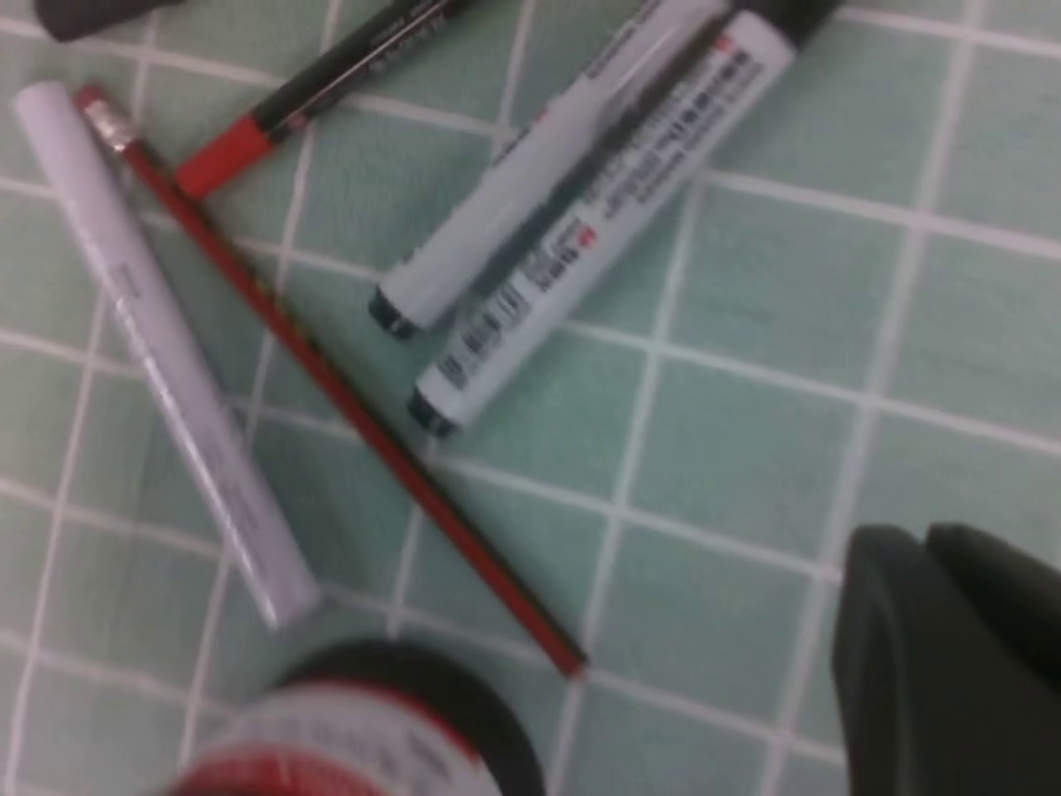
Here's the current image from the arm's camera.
required jaw opening for the white tube @ x=120, y=257 (cm): 1.3
the white tube @ x=120, y=257 len (cm): 14.9
range to the white tube @ x=120, y=257 (cm): 24.9
